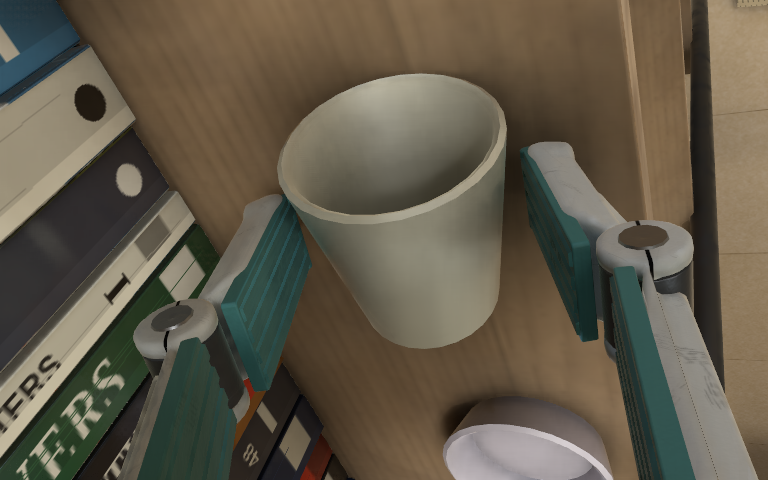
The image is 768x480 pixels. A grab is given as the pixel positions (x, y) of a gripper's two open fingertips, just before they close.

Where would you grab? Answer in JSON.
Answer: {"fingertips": [[281, 217], [567, 237]]}

